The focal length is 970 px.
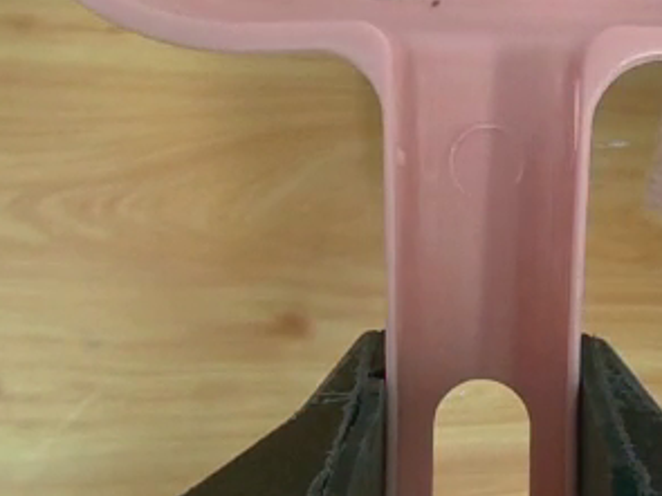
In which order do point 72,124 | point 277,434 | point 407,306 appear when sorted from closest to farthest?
1. point 277,434
2. point 407,306
3. point 72,124

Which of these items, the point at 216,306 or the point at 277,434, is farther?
the point at 216,306

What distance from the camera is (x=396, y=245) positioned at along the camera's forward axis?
0.409 ft

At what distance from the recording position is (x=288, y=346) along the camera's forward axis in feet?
1.555

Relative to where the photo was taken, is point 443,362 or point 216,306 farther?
point 216,306

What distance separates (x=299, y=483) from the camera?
0.295ft

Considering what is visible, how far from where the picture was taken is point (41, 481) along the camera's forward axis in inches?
17.86

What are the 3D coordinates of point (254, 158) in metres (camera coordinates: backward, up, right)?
(-0.474, 0.043, -0.034)

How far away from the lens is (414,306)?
0.412 ft

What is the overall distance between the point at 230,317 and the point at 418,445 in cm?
34.8

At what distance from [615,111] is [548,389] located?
1.362ft

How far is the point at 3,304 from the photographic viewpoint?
0.453 m

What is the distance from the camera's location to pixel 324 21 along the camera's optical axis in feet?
0.404

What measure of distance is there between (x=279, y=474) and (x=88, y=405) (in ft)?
1.254

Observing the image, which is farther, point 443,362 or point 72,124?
point 72,124

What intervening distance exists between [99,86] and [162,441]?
164mm

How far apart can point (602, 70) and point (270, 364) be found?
0.370 metres

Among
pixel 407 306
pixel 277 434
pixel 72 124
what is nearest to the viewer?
pixel 277 434

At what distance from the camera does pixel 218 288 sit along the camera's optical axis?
18.46 inches

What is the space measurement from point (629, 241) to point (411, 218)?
41.2cm

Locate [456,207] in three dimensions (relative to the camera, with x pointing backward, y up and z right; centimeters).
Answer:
(-12.4, 0.5, 1.6)

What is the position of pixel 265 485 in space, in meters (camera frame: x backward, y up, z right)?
(-0.090, -0.022, -0.006)

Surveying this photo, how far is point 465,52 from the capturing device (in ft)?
0.398
